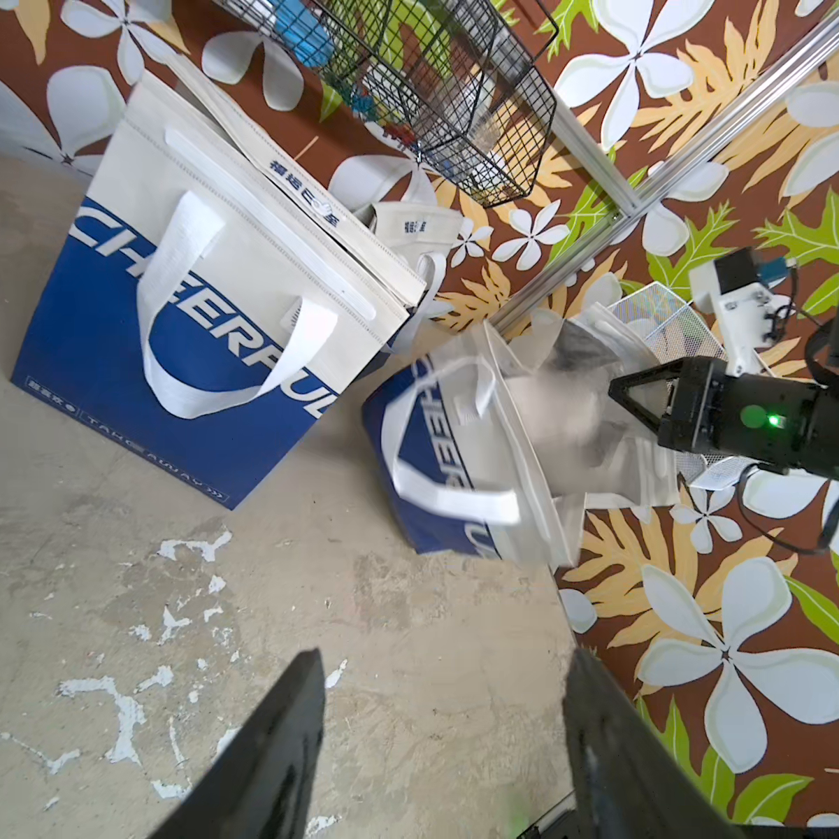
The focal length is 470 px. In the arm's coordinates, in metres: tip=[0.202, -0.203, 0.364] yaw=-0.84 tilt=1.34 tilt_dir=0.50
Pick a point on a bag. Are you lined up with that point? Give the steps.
Bag: pixel (205, 228)
Spot straight below the gripper: (36, 832)
Error right in the image ~ -0.088 m, after correcting for the viewing angle (in raw pixels, the point is right of the landing spot)
Error up in the image ~ 0.243 m
Image right, in the arm's axes = (cos(yaw), sin(yaw)) = (cos(-0.84), sin(-0.84)) = (0.667, -0.745)
Image up, in the arm's axes = (-sin(yaw), cos(yaw)) = (0.745, 0.667)
Move = error right * image right + error up * image up = -0.088 * (0.667, -0.745) + 0.243 * (0.745, 0.667) = (0.122, 0.228) m
Target = tip + move = (0.202, -0.203) + (0.122, 0.228) = (0.324, 0.025) m
Distance to move = sqrt(0.122**2 + 0.228**2) = 0.259 m
Lined up (within 0.02 m)? 0.259 >= 0.02, so no
